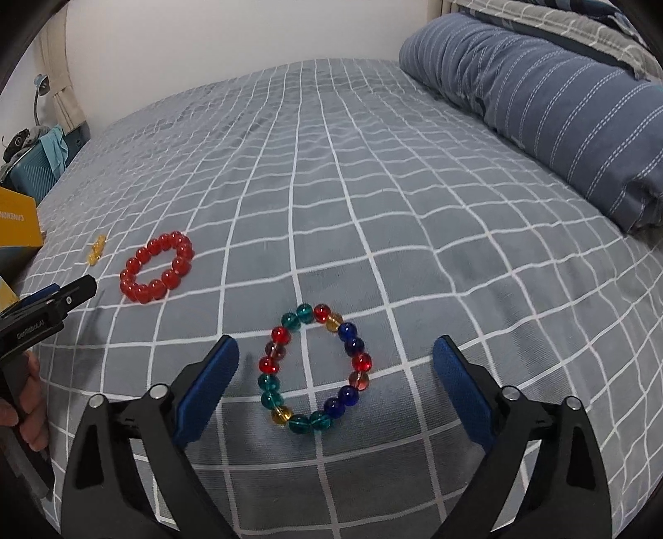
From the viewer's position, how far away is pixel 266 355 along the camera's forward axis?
12.8cm

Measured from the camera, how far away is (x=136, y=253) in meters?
0.177

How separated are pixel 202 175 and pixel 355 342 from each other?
295 millimetres

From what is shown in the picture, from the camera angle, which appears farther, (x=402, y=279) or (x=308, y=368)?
(x=402, y=279)

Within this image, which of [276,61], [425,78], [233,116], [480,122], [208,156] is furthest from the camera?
[276,61]

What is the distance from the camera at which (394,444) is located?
9.5 centimetres

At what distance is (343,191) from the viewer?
22.4 centimetres

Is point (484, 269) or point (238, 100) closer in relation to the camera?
point (484, 269)

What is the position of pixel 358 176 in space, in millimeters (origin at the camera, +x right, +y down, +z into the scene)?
(20, -94, 244)

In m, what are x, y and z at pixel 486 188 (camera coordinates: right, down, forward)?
(0.148, -0.081, 0.215)

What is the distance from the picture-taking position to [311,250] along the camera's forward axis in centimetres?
17.4

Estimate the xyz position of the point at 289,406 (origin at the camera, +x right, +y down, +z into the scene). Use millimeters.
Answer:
(-24, 67, 111)

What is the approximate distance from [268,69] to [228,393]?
3.390 feet

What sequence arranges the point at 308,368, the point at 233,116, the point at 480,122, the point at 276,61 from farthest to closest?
the point at 276,61 > the point at 233,116 > the point at 480,122 > the point at 308,368

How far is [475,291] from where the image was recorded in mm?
151

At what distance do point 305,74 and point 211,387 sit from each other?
0.893 metres

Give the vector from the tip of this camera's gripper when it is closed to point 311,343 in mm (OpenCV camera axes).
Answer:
(-16, 3, 4)

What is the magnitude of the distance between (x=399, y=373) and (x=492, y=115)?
0.494 m

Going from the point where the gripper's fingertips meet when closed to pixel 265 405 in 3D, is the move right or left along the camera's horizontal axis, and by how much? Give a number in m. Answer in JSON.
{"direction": "left", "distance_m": 0.037}

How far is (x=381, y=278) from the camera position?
0.509 feet

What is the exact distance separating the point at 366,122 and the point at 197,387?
17.37 inches

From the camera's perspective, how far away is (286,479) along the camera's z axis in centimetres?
8.6

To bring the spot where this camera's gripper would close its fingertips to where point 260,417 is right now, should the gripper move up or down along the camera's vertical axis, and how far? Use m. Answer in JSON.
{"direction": "down", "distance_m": 0.036}

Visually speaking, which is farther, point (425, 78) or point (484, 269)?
point (425, 78)

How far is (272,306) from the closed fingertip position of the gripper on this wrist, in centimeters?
4.7

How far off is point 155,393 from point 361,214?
179mm

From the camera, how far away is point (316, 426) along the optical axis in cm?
10.2
